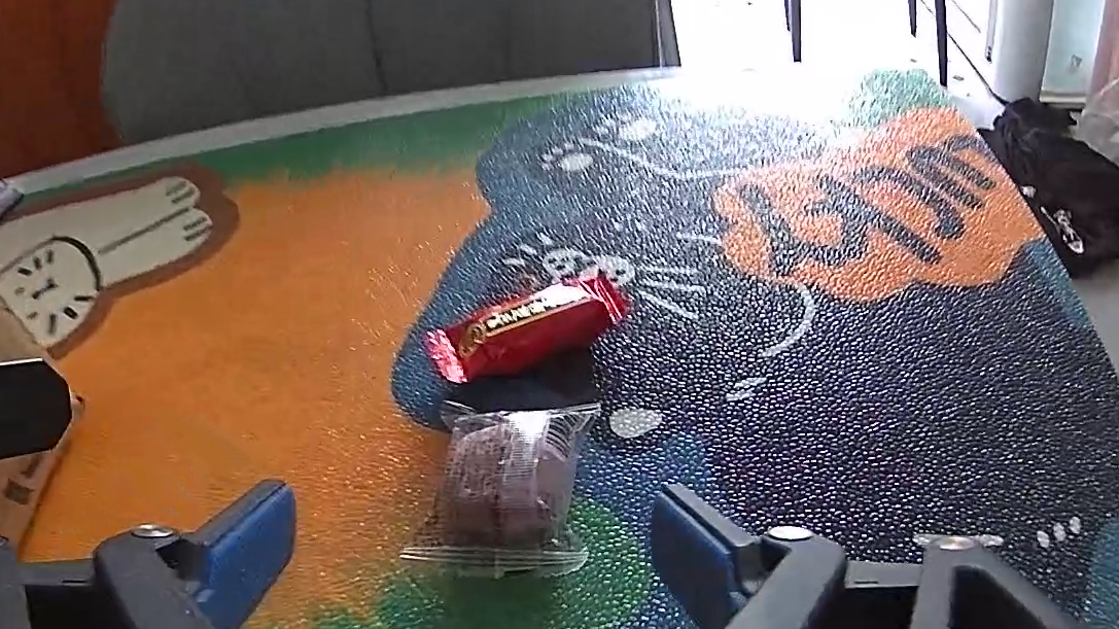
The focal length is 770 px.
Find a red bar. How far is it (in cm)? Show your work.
Position in the image: (529, 326)
Edge pixels: (435, 367), (624, 293)
Size in the image = √((624 − 435)² + (367 − 293)²) = 203 px
Actual size ≈ 7.2 cm
Depth = focal length × actual size / size in the image = 770 × 7.2 / 203 = 27.3 cm
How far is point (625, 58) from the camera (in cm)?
51.4
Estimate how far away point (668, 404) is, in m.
0.251
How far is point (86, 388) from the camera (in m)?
0.328
